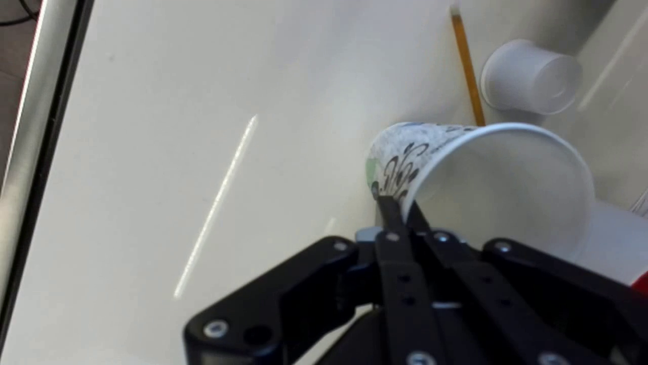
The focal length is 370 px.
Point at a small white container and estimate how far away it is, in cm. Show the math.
Location: (531, 75)
Opposite edges: (484, 65), (574, 97)
Apparent size = √((574 − 484)² + (97 − 65)²) = 96 px
Physical size ≈ 6.0 cm
Distance from the camera = focal length × physical size / apparent size = 370 × 6.0 / 96 = 23.1 cm
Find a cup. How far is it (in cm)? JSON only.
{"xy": [412, 161], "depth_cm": 17.3}
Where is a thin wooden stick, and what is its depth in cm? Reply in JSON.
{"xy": [469, 71], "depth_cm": 26.2}
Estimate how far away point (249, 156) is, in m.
0.263
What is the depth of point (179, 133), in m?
0.248
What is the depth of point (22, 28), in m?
0.945
